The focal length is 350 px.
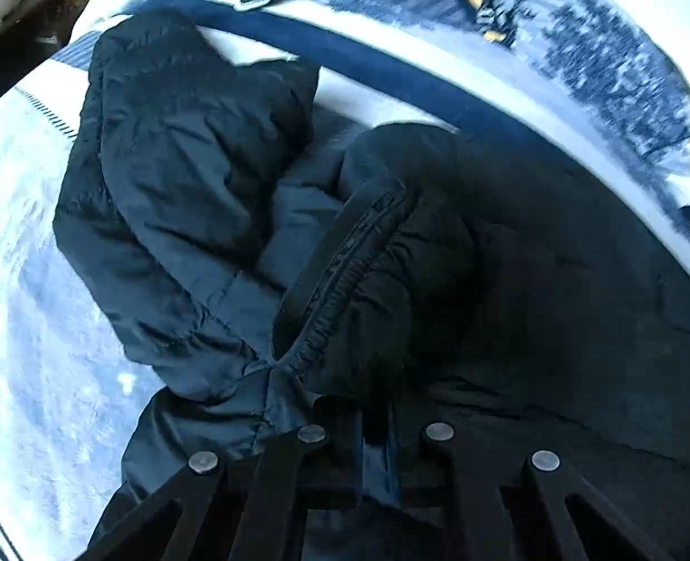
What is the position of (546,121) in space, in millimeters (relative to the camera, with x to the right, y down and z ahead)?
(290, -233, 398)

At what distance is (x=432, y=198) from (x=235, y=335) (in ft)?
0.39

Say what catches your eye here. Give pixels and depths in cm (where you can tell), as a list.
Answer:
- elastic cuff (343, 279): 12.3 cm
- cluttered desk (2, 5)
- black padded jacket (186, 182): 18.4 cm

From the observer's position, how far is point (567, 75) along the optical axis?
42.6cm

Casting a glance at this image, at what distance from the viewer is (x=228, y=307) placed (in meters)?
0.16

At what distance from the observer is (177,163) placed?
0.618ft

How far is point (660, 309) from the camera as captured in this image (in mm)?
209

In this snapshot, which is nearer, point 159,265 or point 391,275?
point 391,275

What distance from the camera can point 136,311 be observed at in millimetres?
164

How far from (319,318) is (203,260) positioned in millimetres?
85

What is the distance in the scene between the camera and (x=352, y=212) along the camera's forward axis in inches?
5.43

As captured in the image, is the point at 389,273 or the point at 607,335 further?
the point at 607,335

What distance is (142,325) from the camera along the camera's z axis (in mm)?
164

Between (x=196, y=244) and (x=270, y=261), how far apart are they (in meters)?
0.04

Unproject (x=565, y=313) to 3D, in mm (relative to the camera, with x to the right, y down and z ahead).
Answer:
(143, 22, 190)

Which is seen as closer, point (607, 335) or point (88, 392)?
point (88, 392)

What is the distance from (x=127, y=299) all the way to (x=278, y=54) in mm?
342

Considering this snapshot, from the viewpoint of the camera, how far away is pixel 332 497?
0.07m
